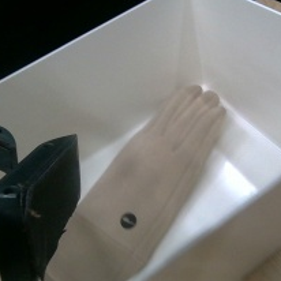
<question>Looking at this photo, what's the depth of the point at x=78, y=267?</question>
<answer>0.273 metres</answer>
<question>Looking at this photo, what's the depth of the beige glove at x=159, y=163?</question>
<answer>0.319 metres</answer>
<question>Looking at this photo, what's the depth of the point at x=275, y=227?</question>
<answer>0.187 metres</answer>
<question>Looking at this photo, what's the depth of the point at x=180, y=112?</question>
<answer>0.349 metres</answer>
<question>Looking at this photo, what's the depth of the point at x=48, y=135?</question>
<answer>0.314 metres</answer>
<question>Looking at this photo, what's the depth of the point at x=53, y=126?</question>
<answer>0.312 metres</answer>
